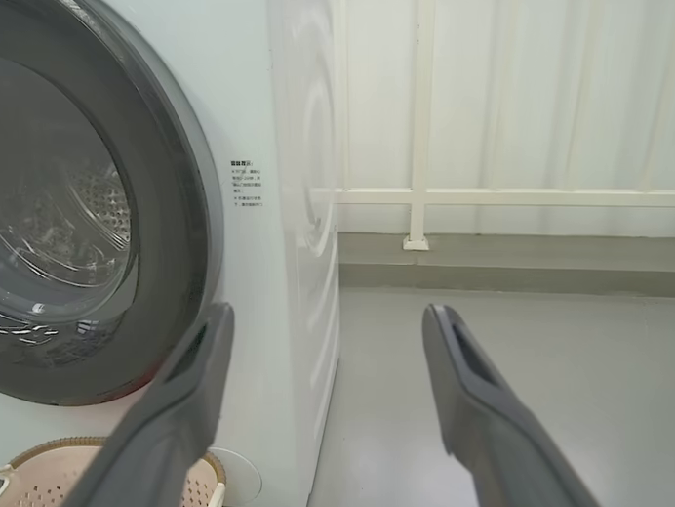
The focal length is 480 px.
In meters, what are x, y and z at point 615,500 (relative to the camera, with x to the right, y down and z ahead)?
(0.384, 0.341, 0.681)

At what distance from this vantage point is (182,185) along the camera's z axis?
1.358 ft

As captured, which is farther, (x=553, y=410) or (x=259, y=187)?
(x=553, y=410)

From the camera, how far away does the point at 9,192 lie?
0.55 meters

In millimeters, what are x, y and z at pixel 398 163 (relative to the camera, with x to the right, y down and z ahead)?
(168, -254, 1353)

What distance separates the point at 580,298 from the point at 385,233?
1.777ft

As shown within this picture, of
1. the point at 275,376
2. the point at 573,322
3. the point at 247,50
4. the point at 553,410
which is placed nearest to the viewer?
the point at 247,50

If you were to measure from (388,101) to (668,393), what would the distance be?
90.5 cm

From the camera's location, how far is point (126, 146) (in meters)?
0.42

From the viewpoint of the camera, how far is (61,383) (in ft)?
1.75

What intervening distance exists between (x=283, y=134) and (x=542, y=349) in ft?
2.67

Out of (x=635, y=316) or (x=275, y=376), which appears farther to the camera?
(x=635, y=316)

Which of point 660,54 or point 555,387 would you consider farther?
point 660,54

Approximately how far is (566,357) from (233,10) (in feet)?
3.02

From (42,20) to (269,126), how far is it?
21.2cm

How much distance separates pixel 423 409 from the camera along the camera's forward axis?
856mm

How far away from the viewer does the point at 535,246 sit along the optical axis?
1.40 metres

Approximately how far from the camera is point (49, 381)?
0.54 m

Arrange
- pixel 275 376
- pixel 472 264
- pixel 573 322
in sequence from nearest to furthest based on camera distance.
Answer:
pixel 275 376
pixel 573 322
pixel 472 264

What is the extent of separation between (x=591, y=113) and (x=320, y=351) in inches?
39.85

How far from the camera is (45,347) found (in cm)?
53.7

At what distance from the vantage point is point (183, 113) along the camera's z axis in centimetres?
41.5

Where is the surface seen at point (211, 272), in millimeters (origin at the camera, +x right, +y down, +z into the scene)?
(-124, 18, 458)
